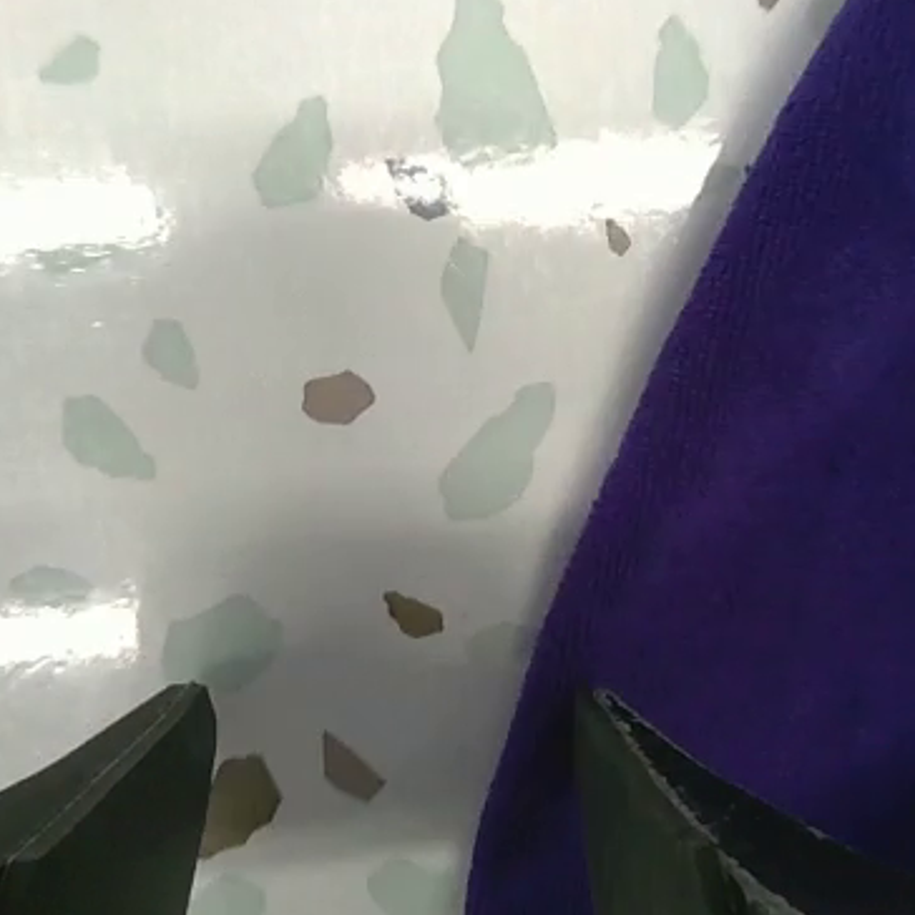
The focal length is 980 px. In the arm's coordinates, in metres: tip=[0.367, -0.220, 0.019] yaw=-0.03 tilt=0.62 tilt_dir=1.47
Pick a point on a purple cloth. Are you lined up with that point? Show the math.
Purple cloth: at (906, 551)
Going straight down, the gripper lands at: (389, 689)
Gap right in the picture ≈ 0.078 m
Gap up in the picture ≈ 0.023 m
Picture right, in the arm's axes = (cos(yaw), sin(yaw)) = (cos(-0.03), sin(-0.03)) = (1.000, -0.030)
Picture up, in the arm's axes = (-sin(yaw), cos(yaw)) = (0.030, 1.000)
Move = gap right * picture right + gap up * picture up = 0.078 * (1.000, -0.030) + 0.023 * (0.030, 1.000) = (0.079, 0.021) m
Target = tip + move = (0.367, -0.220) + (0.079, 0.021) = (0.446, -0.199) m
Length of the move = sqrt(0.079^2 + 0.021^2) = 0.082 m
Lined up (within 0.02 m)? 0.082 >= 0.02, so no
